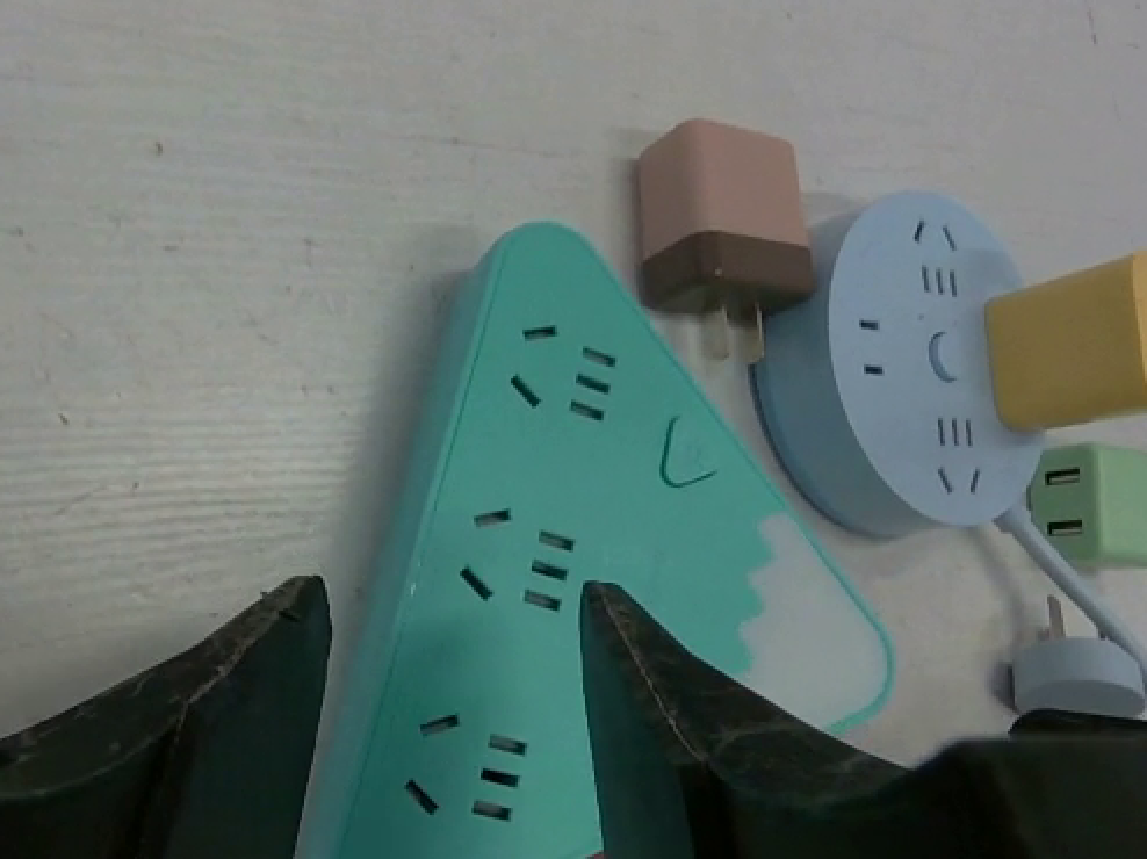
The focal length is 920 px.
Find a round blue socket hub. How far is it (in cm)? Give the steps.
Pixel: (885, 432)
Edge pixels: (870, 204), (914, 529)
Size in pixels = √((914 - 870)² + (529 - 204)²) = 328 px
Physical size ≈ 9.2 cm
Distance from the camera = focal length · physical size / size in pixels = 920 · 9.2 / 328 = 25.8 cm
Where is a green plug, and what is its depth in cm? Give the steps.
Pixel: (1097, 497)
Edge pixels: (1099, 443), (1104, 566)
Size in pixels = √((1104 - 1099)² + (566 - 443)²) = 123 px
Physical size ≈ 4.1 cm
Distance from the camera = focal length · physical size / size in pixels = 920 · 4.1 / 123 = 30.7 cm
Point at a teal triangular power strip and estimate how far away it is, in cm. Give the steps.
Pixel: (576, 463)
Edge pixels: (328, 745), (734, 439)
Size in pixels = √((734 - 328)² + (745 - 439)²) = 508 px
Physical size ≈ 10.7 cm
Distance from the camera = focal length · physical size / size in pixels = 920 · 10.7 / 508 = 19.4 cm
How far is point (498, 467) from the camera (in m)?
0.182
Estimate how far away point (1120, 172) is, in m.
0.379
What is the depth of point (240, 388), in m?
0.195
